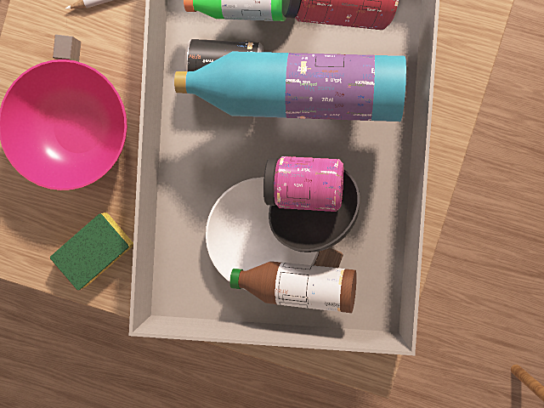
**The jar located at (303, 183): more than 0.6 meters from the lens or not? Write 1 for yes and 0 for no.**
1

**The bowl located at (62, 124): more than 0.47 meters from the lens or not? Write 1 for yes and 0 for no.**
1

**The sponge located at (92, 251): more than 2 meters from the lens or not? Write 1 for yes and 0 for no.**
0

